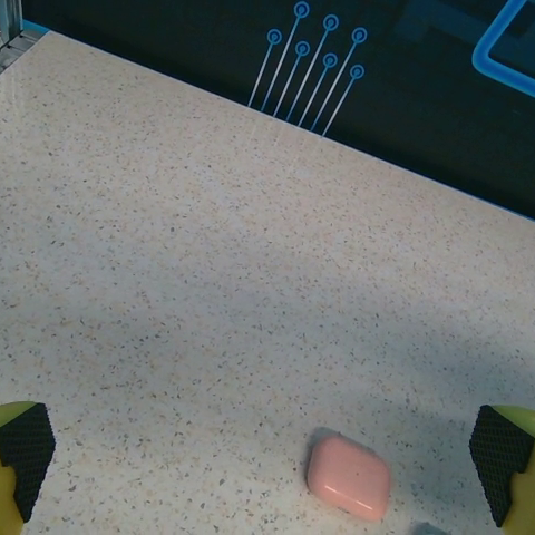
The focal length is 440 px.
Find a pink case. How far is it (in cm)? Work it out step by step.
Pixel: (347, 476)
Edges: (334, 506), (361, 445)
Apparent size = √((361 − 334)² + (506 − 445)²) = 67 px
True size ≈ 4.6 cm
Depth = focal length × true size ÷ apparent size = 440 × 4.6 ÷ 67 = 30.2 cm
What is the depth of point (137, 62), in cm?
57.3
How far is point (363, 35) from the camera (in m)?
0.506
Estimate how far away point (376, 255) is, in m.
0.472
